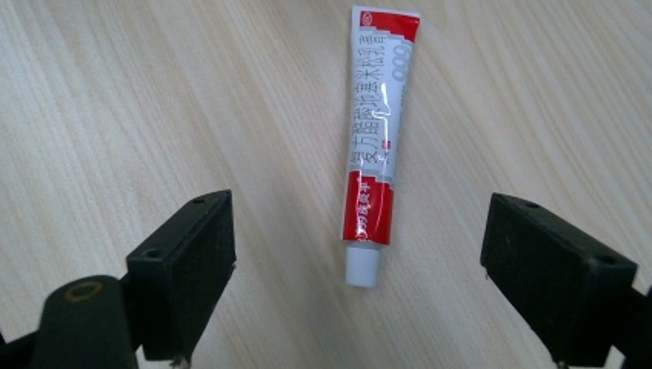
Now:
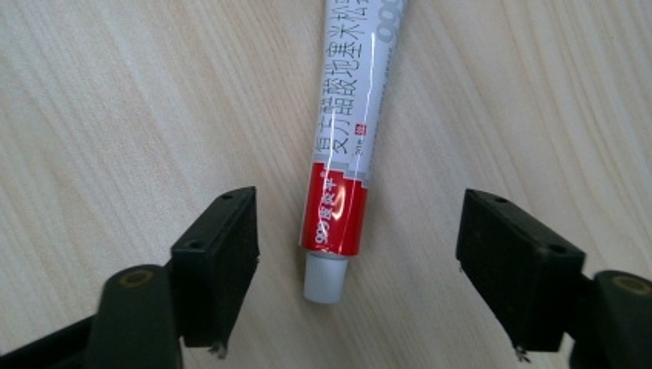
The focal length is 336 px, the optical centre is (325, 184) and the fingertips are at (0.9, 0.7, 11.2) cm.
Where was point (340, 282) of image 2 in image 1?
[375, 269]
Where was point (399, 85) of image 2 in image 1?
[409, 115]
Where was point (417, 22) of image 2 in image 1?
[420, 70]
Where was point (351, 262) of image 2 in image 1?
[382, 254]
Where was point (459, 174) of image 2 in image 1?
[463, 184]
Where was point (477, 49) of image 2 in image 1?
[467, 89]
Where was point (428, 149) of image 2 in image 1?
[436, 165]
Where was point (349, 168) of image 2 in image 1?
[379, 174]
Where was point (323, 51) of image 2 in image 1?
[352, 89]
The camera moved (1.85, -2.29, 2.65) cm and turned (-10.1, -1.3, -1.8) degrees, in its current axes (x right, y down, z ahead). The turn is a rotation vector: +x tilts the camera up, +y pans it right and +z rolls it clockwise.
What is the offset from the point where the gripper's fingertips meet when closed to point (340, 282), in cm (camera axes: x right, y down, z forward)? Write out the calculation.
Match in image 1: (375, 269)
Lens distortion: small
With the camera's turn undone = (375, 269) rotated by (10.1, 1.3, 1.8) degrees = (380, 210)
Parallax in y = 210 - 282 = -72 px
Pixels from centre = 210 - 184 = 26 px
Depth = (focal length × move down - pixels from centre × move ahead) / parallax = (336 × (-2.29) - 26 × 2.65) / (-72) = (-769.44 - 68.9) / (-72) = -838.34 / (-72) = 11.6 cm
Right of the camera = (x - centre x) × depth / focal length = (340 - 325) × 11.6 / 336 = 0.5 cm
Down from the camera = (y - centre y) × depth / focal length = (282 - 184) × 11.6 / 336 = 3.4 cm
From the fingertips = (right, down, depth) - fingertips = (0.5, 3.4, 11.6) - (0.9, 0.7, 11.2) = (-0.4, 2.7, 0.4) cm
Between the fingers? no
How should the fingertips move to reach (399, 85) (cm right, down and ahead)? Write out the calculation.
Match in image 1: (409, 115)
Lens distortion: small
With the camera's turn undone = (409, 115) rotated by (10.1, 1.3, 1.8) degrees = (425, 53)
Parallax in y = 53 - 85 = -32 px
Pixels from centre = 53 - 184 = -131 px
Depth = (focal length × move down - pixels from centre × move ahead) / parallax = (336 × (-2.29) - (-131) × 2.65) / (-32) = (-769.44 - (-347.15)) / (-32) = -422.29 / (-32) = 13.2 cm
Right of the camera = (x - centre x) × depth / focal length = (399 - 325) × 13.2 / 336 = 2.9 cm
Down from the camera = (y - centre y) × depth / focal length = (85 - 184) × 13.2 / 336 = -3.9 cm
From the fingertips = (right, down, depth) - fingertips = (2.9, -3.9, 13.2) - (0.9, 0.7, 11.2) = (2.0, -4.6, 2.0) cm
Between the fingers? no
